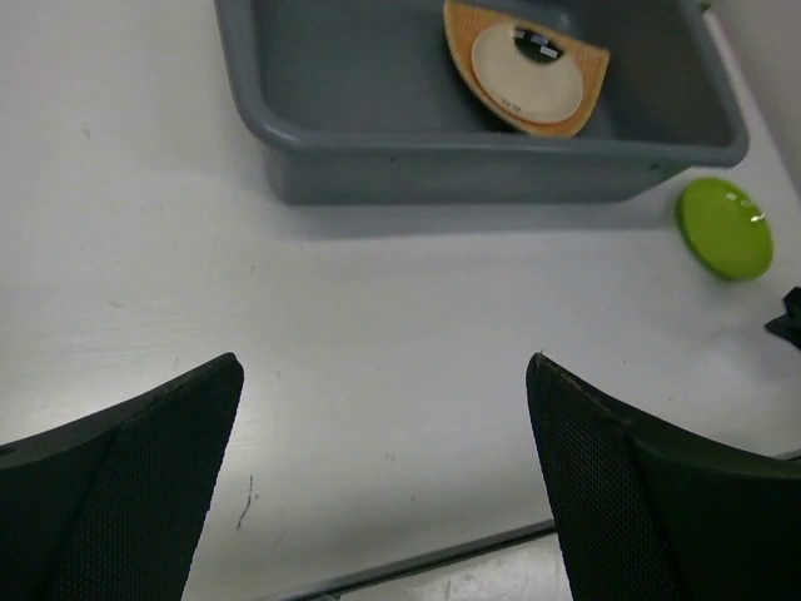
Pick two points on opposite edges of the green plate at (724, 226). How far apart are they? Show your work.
Real size: about 15.0 cm
Edge pixels: (686, 189), (767, 270)
Size in the image = sqrt((767 - 686)^2 + (270 - 189)^2) = 115 px
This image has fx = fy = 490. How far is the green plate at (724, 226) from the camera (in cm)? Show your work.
Distance = focal length * real size / size in the image = 490 * 15.0 / 115 = 63.9 cm
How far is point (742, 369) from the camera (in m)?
0.59
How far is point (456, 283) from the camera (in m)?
0.50
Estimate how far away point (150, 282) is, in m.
0.41
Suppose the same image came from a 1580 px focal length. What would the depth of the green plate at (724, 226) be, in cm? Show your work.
Distance = focal length * real size / size in the image = 1580 * 15.0 / 115 = 206.1 cm
